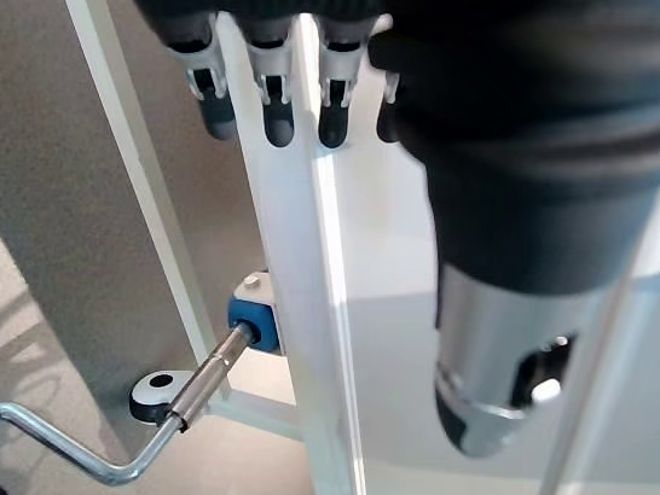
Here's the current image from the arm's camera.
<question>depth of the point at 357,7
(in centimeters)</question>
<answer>7.2 centimeters from the camera.</answer>
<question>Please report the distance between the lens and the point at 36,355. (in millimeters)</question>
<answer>Roughly 465 millimeters from the viewpoint.</answer>
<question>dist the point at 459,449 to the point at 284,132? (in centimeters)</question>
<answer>I get 14.1 centimeters.</answer>
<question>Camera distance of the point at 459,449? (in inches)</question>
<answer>The point at 459,449 sits about 3.5 inches away.</answer>
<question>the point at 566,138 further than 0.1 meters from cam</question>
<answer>Nope</answer>
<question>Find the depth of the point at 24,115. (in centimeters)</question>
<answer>It's about 45.0 centimeters away.</answer>
